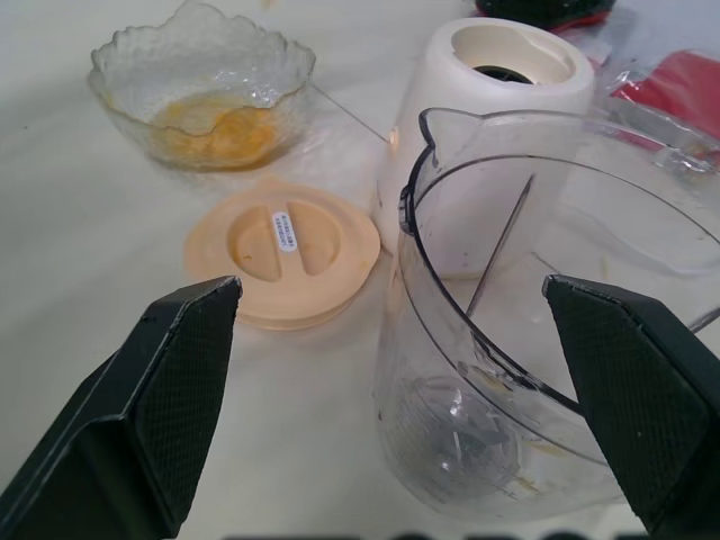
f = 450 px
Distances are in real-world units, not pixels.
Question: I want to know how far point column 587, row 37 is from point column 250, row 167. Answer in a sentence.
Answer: It's about 48.0cm.

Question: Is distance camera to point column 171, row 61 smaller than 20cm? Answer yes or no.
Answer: no

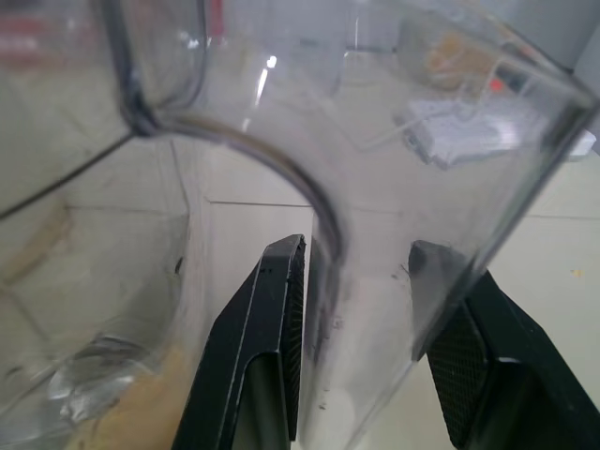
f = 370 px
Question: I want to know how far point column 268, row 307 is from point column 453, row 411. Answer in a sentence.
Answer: It's about 4.1cm.

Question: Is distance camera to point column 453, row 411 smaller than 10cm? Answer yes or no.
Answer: yes

